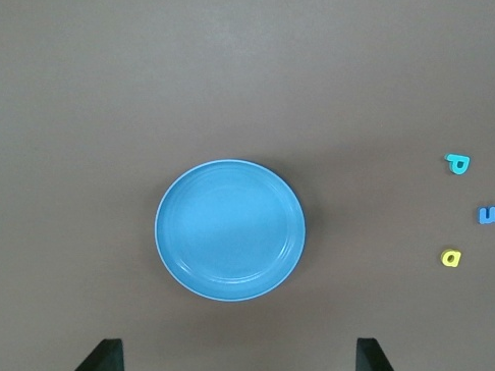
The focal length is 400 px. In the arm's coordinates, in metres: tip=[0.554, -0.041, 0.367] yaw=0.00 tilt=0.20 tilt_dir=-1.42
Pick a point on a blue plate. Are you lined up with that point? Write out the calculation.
Blue plate: at (229, 224)
Spot straight below the gripper: (248, 168)
Gap right in the image ≈ -0.029 m
Gap up in the image ≈ -0.079 m
Image right, in the arm's axes = (cos(yaw), sin(yaw)) = (cos(0.00), sin(0.00)) = (1.000, 0.000)
Image up, in the arm's axes = (-sin(yaw), cos(yaw)) = (0.000, 1.000)
Move = gap right × image right + gap up × image up = -0.029 × (1.000, 0.000) + (-0.079) × (0.000, 1.000) = (-0.029, -0.079) m
Goal = tip + move = (0.554, -0.041) + (-0.029, -0.079) = (0.525, -0.120) m
Length of the move = √((-0.029)² + (-0.079)²) = 0.084 m
Lined up (within 0.02 m)? 0.084 ≥ 0.02, so no
